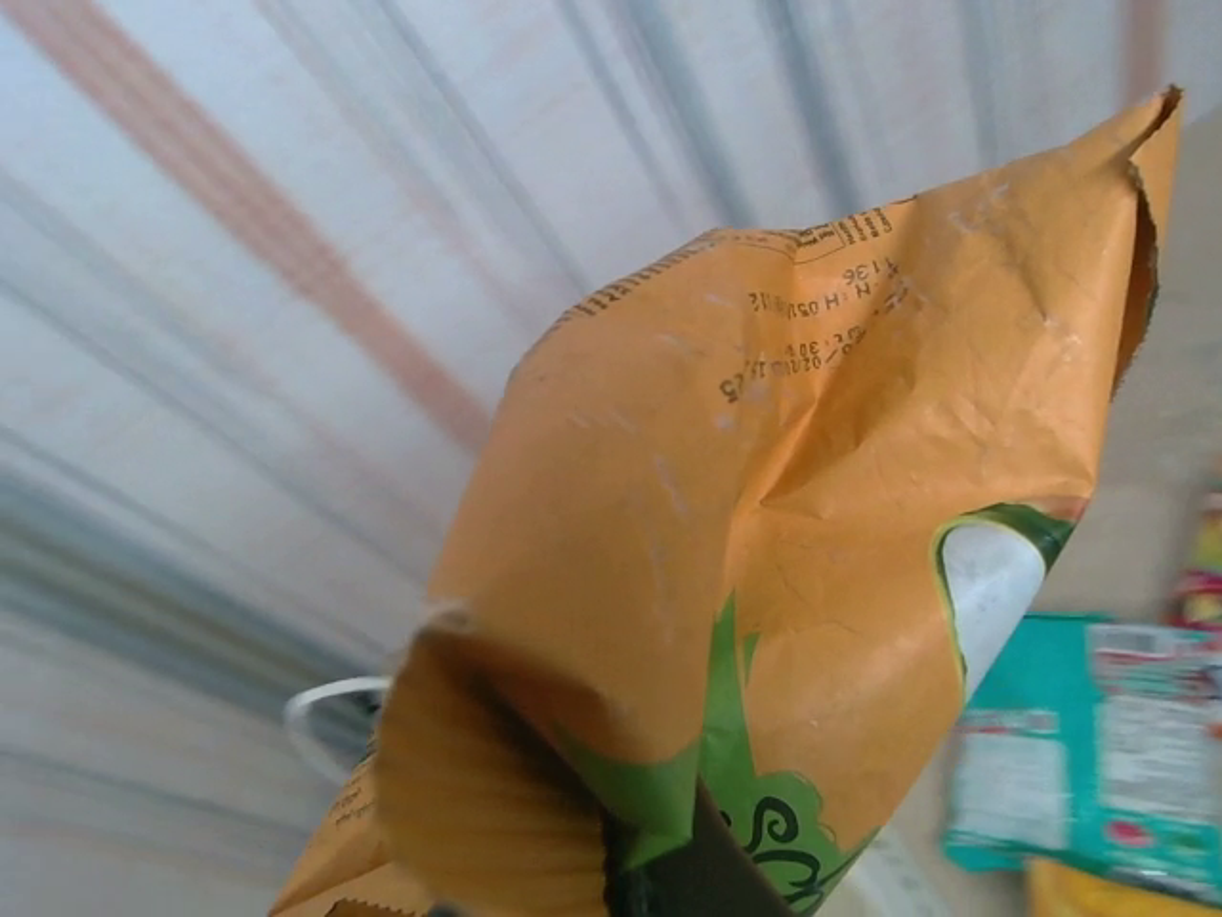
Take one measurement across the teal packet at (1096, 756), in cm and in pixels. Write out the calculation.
True size ≈ 13.5 cm
Edge pixels: (1082, 867), (1115, 623)
Size in the image = √((1115 − 1082)² + (867 − 623)²) = 246 px
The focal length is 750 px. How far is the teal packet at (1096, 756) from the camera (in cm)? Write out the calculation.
Depth = focal length × true size / size in the image = 750 × 13.5 / 246 = 41.2 cm
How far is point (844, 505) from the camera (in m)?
0.10
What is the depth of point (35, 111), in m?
0.39
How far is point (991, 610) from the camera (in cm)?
9.9
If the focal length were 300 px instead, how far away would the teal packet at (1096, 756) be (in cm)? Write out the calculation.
Depth = focal length × true size / size in the image = 300 × 13.5 / 246 = 16.5 cm
